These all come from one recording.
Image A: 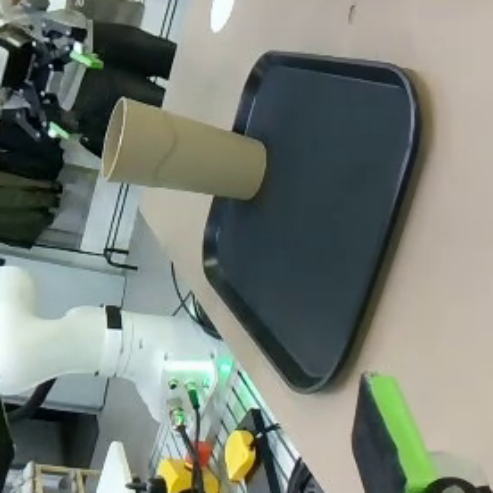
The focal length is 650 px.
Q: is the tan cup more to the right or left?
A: left
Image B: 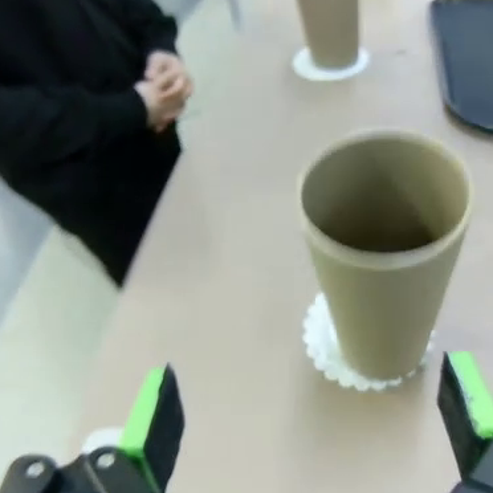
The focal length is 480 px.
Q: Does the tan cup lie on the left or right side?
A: right
